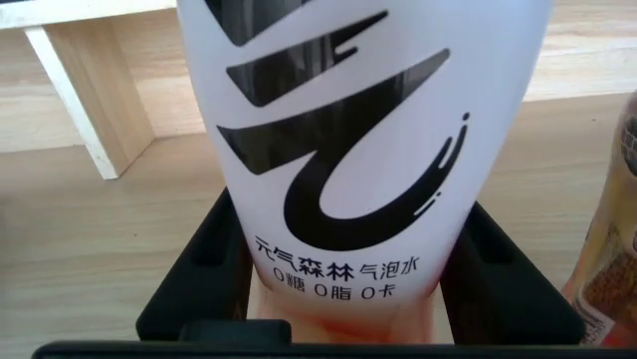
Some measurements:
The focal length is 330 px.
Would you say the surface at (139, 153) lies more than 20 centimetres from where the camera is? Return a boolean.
true
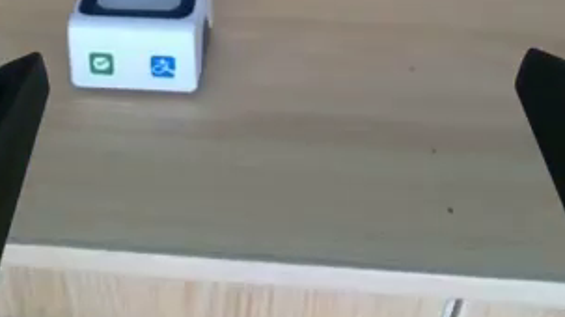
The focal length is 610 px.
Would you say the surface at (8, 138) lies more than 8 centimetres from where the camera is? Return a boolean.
true
